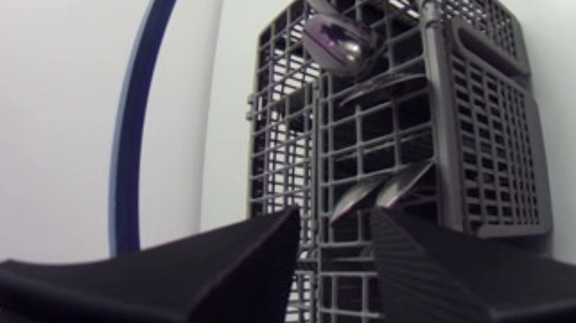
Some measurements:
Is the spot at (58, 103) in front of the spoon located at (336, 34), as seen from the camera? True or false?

false

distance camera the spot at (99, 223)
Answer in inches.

21.9

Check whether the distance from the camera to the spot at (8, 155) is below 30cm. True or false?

false

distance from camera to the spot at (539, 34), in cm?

22.0

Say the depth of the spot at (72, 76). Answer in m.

0.567

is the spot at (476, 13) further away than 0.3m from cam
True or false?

false

